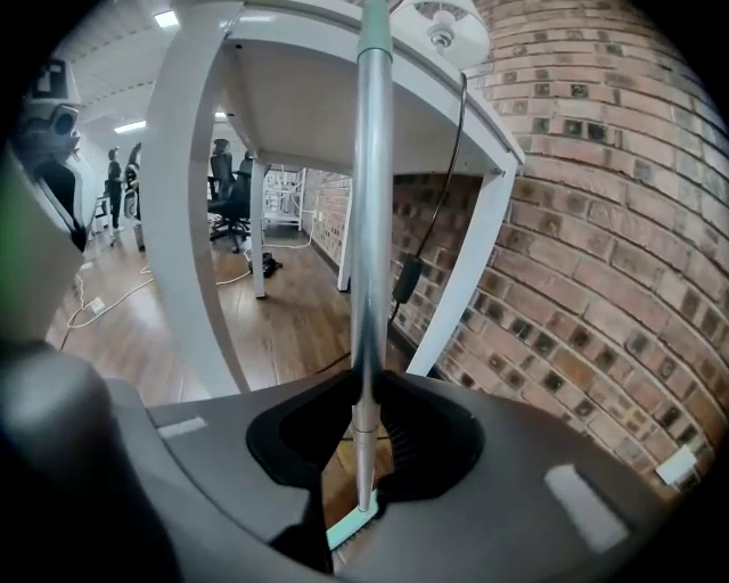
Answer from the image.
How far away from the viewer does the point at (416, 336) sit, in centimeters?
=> 64.7 cm
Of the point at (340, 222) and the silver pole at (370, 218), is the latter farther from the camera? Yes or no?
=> no
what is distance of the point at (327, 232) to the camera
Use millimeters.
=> 1495 mm
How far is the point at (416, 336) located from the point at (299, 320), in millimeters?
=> 541 mm
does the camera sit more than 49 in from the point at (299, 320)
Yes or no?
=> no
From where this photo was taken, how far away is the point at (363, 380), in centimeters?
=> 9.6 cm
